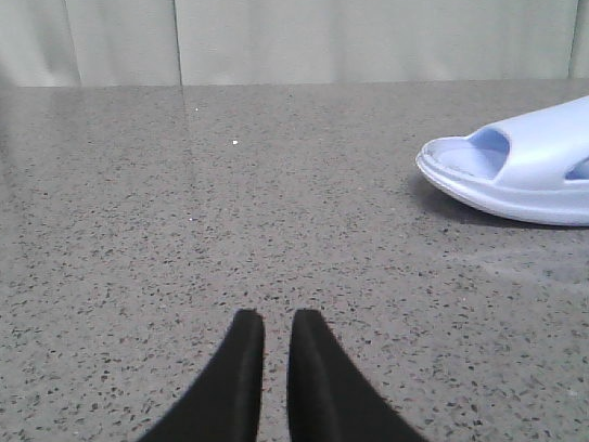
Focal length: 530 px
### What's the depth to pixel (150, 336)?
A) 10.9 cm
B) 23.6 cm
B

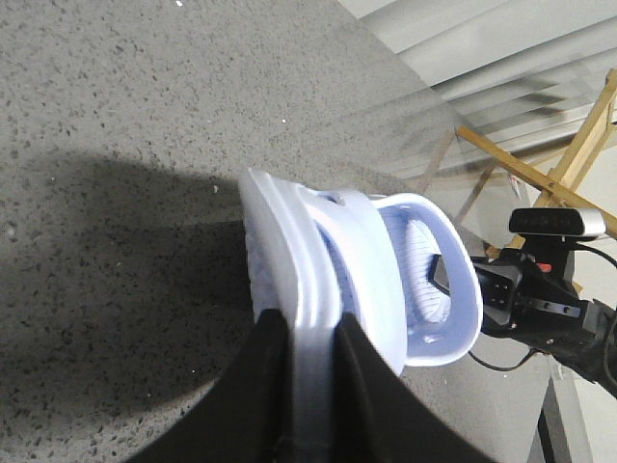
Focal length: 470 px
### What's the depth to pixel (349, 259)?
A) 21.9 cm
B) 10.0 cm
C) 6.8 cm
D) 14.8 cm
D

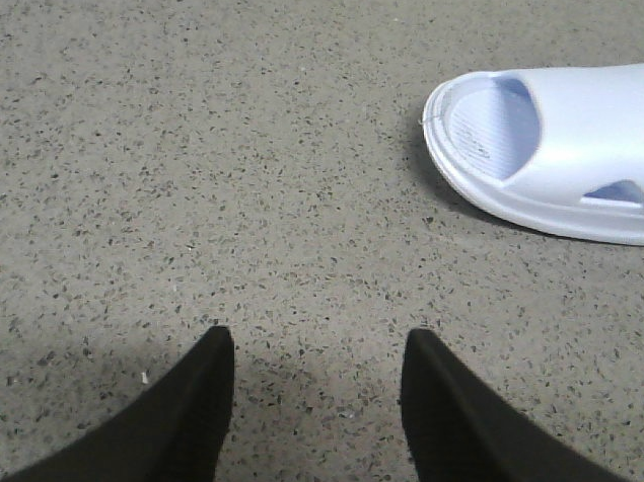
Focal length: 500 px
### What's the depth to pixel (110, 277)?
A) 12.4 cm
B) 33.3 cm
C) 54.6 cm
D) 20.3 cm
D

